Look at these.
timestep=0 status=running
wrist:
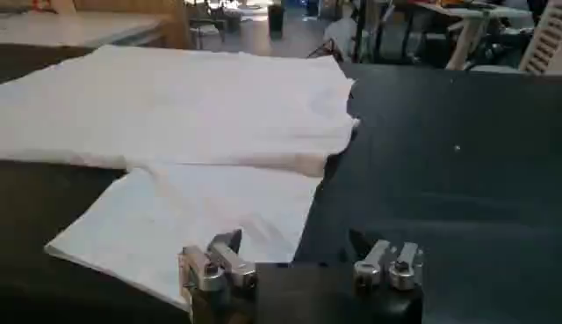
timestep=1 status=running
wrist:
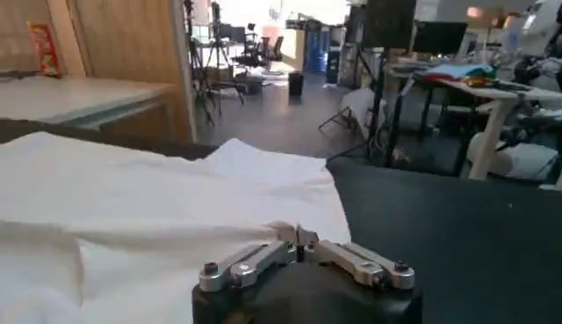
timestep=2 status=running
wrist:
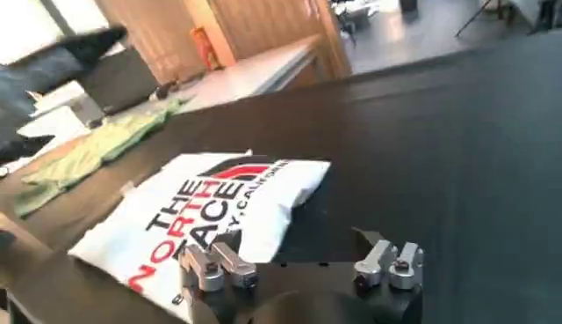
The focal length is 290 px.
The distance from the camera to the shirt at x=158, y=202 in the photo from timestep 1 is 0.353 m.
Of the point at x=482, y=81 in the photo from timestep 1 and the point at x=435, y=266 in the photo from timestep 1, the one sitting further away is the point at x=482, y=81 in the photo from timestep 1.
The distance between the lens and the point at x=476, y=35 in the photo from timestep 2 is 2.727 m.
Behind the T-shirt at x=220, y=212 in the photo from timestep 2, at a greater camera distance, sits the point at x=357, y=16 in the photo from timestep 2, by 4.741 m.
